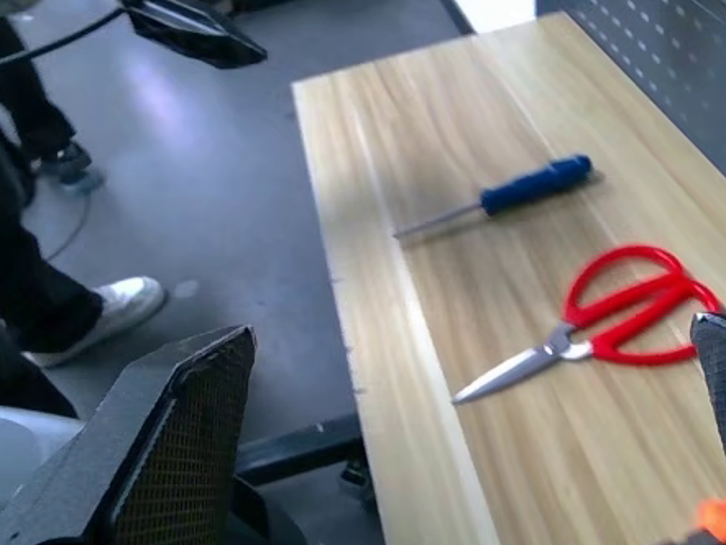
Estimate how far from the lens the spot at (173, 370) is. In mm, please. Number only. 79
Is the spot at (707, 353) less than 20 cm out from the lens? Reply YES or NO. YES.
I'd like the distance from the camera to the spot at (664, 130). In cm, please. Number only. 47.5
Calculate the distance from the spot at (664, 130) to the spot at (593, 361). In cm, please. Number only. 22.6
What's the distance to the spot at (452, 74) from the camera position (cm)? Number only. 59.2
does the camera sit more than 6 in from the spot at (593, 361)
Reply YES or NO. YES.
